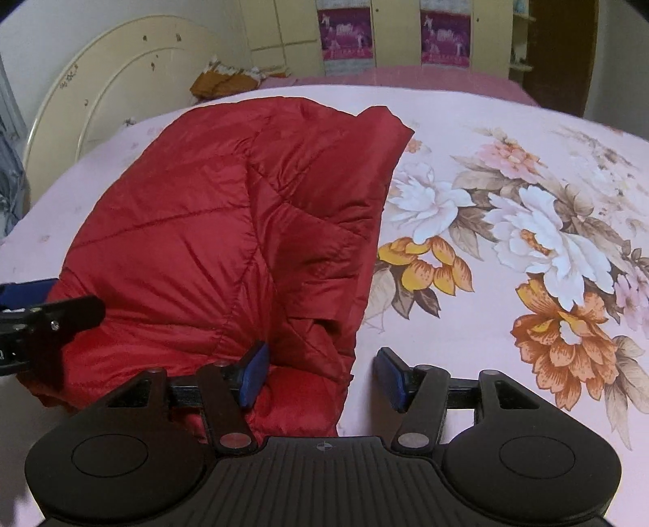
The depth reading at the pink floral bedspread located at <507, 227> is 0.212 m.
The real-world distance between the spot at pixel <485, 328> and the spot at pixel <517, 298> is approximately 0.038 m.
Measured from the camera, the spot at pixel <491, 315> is 0.165 m away.
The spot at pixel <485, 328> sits 0.160 m from the camera.
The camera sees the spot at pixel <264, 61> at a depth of 1.998 m.
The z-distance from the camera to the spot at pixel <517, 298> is 0.171 m.
